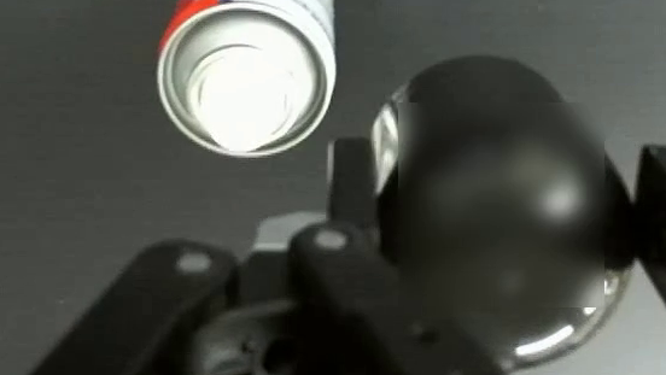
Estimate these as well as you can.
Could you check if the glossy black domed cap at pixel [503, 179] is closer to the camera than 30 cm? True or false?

true

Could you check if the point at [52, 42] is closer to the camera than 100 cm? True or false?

true

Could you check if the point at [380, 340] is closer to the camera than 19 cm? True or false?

true

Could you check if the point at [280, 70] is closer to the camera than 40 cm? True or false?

true

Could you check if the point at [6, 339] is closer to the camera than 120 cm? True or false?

true

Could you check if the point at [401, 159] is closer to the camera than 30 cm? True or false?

true

